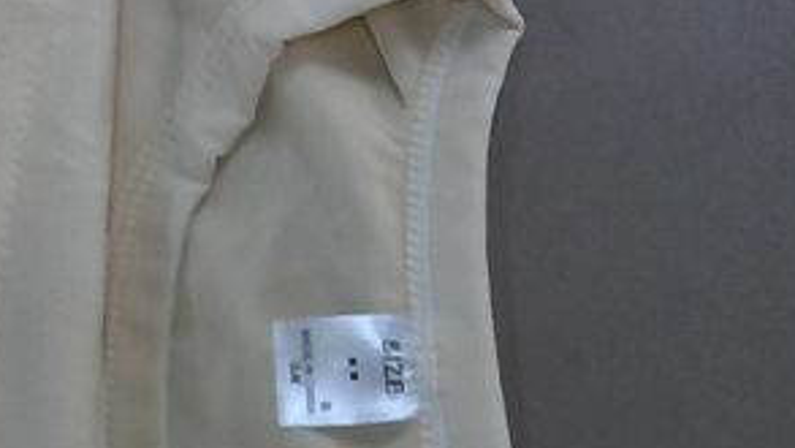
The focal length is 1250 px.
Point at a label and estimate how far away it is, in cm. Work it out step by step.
Position in the image: (348, 365)
Edge pixels: (274, 375), (415, 366)
Size in the image = sqrt((415 - 274)^2 + (375 - 366)^2) = 141 px
True size ≈ 2.6 cm
Depth = focal length * true size / size in the image = 1250 * 2.6 / 141 = 23.0 cm
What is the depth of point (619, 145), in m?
0.245
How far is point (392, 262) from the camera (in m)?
0.240
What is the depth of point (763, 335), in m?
0.226
